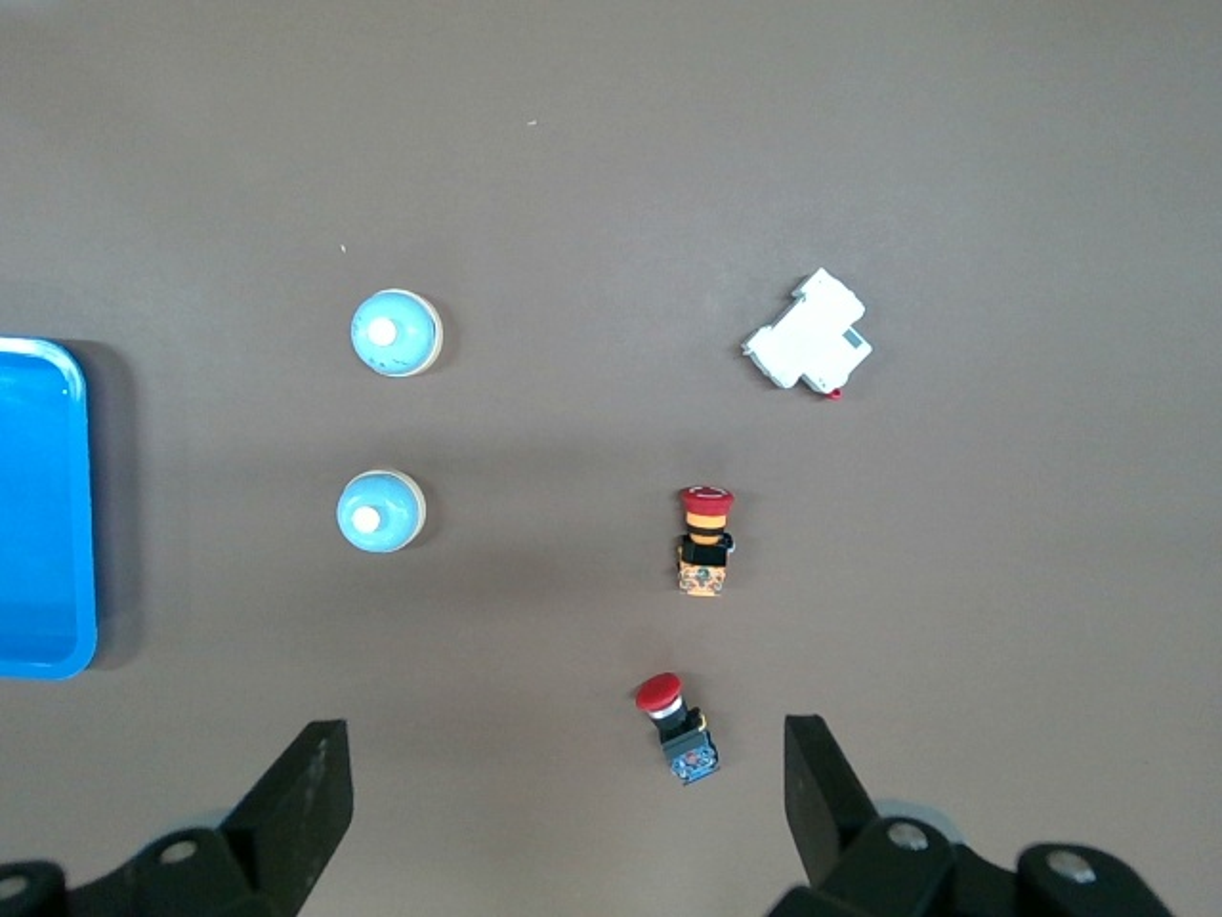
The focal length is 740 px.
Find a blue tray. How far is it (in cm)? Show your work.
Pixel: (48, 606)
Opposite edges: (48, 342), (48, 679)
Size in pixels = 679 - 342 = 337 px
Real size ≈ 25.9 cm
Distance from the camera = focal length * real size / size in pixels = 740 * 25.9 / 337 = 56.9 cm
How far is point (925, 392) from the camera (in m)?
0.55
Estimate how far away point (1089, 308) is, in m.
0.53
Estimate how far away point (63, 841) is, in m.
0.62
